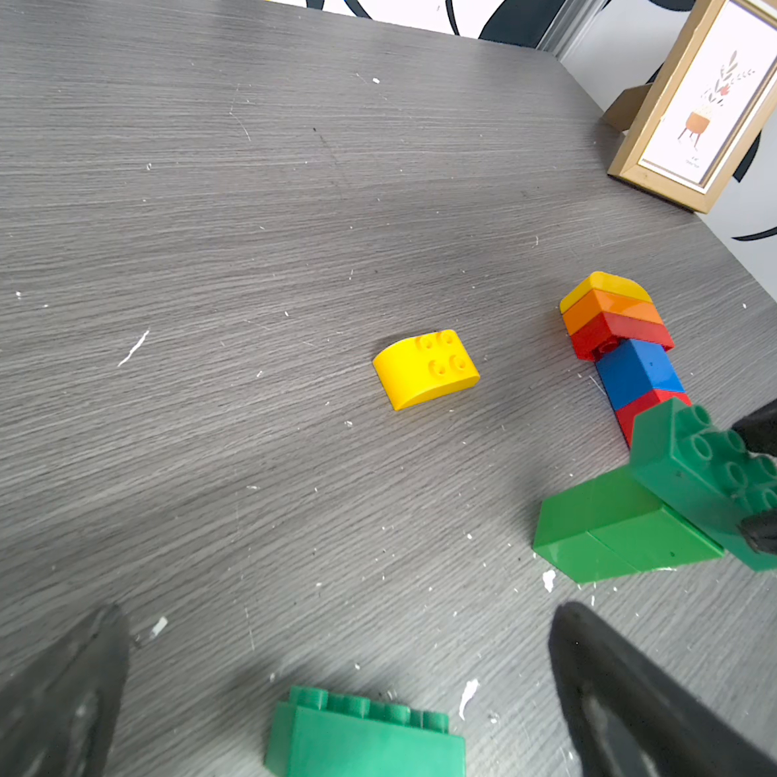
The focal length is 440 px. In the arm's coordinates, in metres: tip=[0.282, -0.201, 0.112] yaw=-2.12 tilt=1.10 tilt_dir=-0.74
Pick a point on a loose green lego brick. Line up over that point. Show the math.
Loose green lego brick: pixel (365, 748)
Going straight down, the gripper lands at: (247, 662)
Gap right in the picture ≈ 0.034 m
Gap up in the picture ≈ -0.024 m
Picture right, in the arm's axes = (cos(yaw), sin(yaw)) = (cos(-2.12), sin(-2.12)) = (-0.522, -0.853)
Picture up, in the arm's axes = (-sin(yaw), cos(yaw)) = (0.853, -0.522)
Move = gap right × picture right + gap up × picture up = 0.034 × (-0.522, -0.853) + (-0.024) × (0.853, -0.522) = (-0.038, -0.016) m
Target = tip + move = (0.282, -0.201) + (-0.038, -0.016) = (0.244, -0.217) m
Length of the move = √((-0.038)² + (-0.016)²) = 0.041 m
Already lined up (within 0.02 m)? 0.041 ≥ 0.02, so no
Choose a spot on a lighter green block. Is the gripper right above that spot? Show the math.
Lighter green block: pixel (612, 531)
Going straight down, the gripper lands at: (247, 662)
Gap right in the picture ≈ 0.147 m
Gap up in the picture ≈ 0.047 m
Picture right, in the arm's axes = (cos(yaw), sin(yaw)) = (cos(-2.12), sin(-2.12)) = (-0.522, -0.853)
Picture up, in the arm's axes = (-sin(yaw), cos(yaw)) = (0.853, -0.522)
Move = gap right × picture right + gap up × picture up = 0.147 × (-0.522, -0.853) + 0.047 × (0.853, -0.522) = (-0.037, -0.150) m
Target = tip + move = (0.282, -0.201) + (-0.037, -0.150) = (0.245, -0.351) m
Length of the move = √((-0.037)² + (-0.150)²) = 0.154 m
Lined up (within 0.02 m)? 0.154 ≥ 0.02, so no
